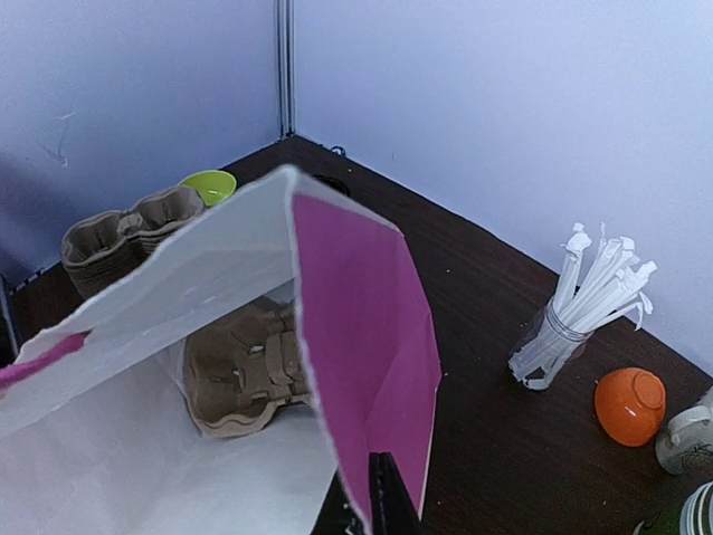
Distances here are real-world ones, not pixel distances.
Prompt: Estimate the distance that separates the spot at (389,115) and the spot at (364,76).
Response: The distance is about 9.2 centimetres.

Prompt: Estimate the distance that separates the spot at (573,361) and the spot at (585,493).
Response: The distance is about 19.0 centimetres.

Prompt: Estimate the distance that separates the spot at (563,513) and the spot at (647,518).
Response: The distance is about 13.2 centimetres.

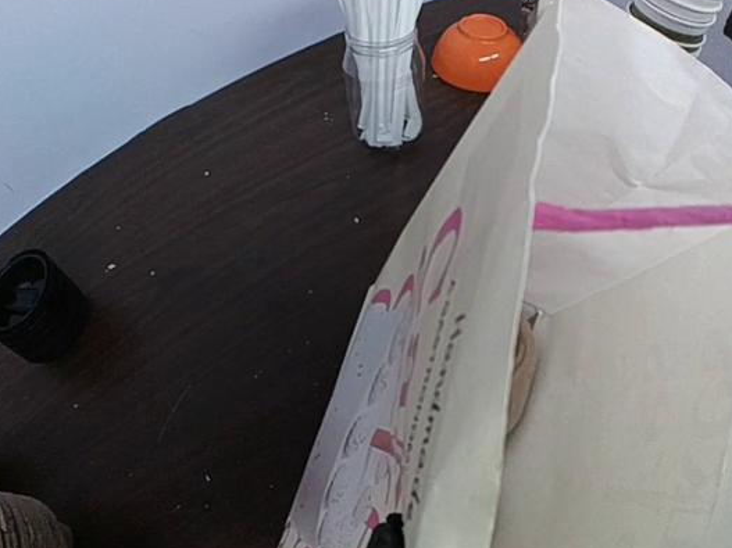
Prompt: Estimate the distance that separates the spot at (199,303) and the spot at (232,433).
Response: The distance is about 12.1 centimetres.

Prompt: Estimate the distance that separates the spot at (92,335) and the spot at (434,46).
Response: The distance is about 51.1 centimetres.

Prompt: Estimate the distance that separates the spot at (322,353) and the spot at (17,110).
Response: The distance is about 44.7 centimetres.

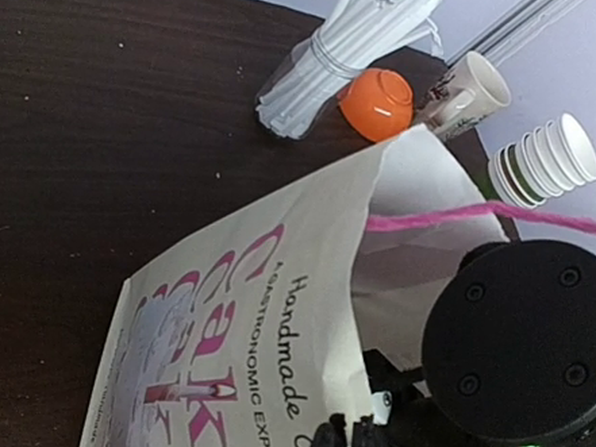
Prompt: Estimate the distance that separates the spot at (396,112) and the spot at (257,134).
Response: The distance is about 19.5 centimetres.

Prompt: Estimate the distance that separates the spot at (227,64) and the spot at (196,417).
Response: The distance is about 43.5 centimetres.

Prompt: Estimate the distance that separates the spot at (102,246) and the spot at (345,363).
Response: The distance is about 29.1 centimetres.

